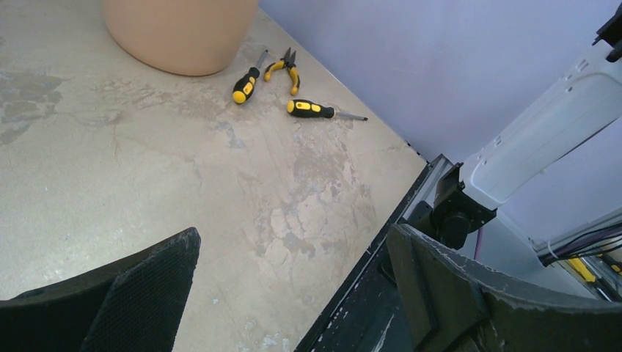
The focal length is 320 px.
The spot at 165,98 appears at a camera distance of 18.0 in.
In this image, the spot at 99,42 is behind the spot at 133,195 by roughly 4.1 in.
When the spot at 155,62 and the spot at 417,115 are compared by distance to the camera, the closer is the spot at 155,62.
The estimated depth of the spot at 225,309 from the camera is 13.0 in.
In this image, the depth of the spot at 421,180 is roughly 25.5 in.
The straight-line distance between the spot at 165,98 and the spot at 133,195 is 6.7 in.
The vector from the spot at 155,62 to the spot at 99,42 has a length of 3.3 in.
